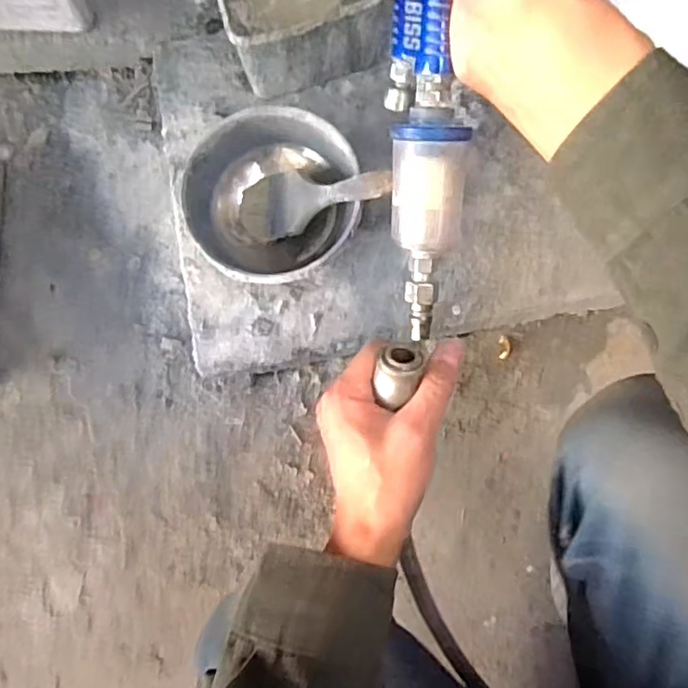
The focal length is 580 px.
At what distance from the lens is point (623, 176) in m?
0.23

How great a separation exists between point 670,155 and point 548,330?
465 millimetres

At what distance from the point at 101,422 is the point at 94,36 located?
439mm

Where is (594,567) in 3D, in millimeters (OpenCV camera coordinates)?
(138, 123, 319)

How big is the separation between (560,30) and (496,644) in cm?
60.8

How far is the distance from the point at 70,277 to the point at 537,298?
534 mm

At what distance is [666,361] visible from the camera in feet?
0.80

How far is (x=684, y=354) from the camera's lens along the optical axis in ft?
0.78

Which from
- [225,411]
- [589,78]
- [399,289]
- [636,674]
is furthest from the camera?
[225,411]

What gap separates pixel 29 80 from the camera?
27.83 inches

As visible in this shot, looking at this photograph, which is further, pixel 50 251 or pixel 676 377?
pixel 50 251

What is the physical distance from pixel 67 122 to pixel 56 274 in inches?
7.59

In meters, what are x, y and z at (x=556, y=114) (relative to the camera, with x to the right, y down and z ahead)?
(0.087, -0.094, 0.236)

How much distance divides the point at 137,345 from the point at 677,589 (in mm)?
574

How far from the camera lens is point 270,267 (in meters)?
0.59

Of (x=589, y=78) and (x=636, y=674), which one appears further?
(x=636, y=674)

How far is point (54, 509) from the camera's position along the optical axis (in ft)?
2.11

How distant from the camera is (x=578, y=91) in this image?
0.740 feet

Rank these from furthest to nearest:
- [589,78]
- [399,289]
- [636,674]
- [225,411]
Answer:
[225,411]
[399,289]
[636,674]
[589,78]

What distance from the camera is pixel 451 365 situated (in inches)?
12.94

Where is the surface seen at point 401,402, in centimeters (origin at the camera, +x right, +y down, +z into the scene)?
(3.2, 3.3, 32.6)

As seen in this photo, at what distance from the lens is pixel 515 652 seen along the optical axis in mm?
620

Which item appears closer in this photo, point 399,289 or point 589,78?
point 589,78
